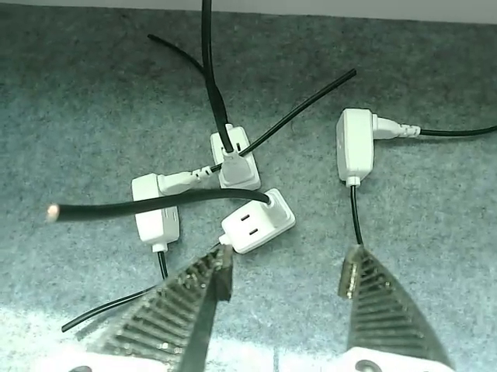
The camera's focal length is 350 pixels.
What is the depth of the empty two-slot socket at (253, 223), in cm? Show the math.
True size ≈ 3.1 cm
Edge pixels: (243, 205), (265, 242)
Apparent size = √((265 − 243)² + (242 − 205)²) = 43 px
Distance = focal length × true size / apparent size = 350 × 3.1 / 43 = 25.2 cm
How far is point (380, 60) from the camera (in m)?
0.291
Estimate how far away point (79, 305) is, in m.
0.264
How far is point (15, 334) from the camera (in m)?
0.262
